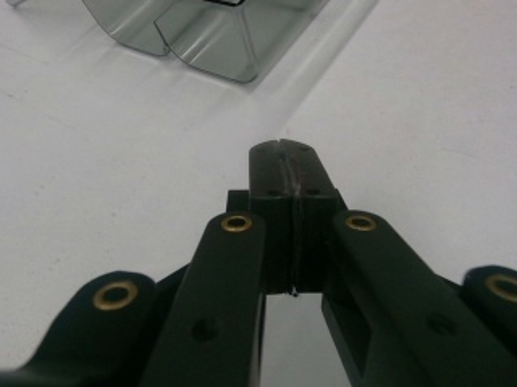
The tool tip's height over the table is 1 inch.
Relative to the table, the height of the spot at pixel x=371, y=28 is 0 inches.
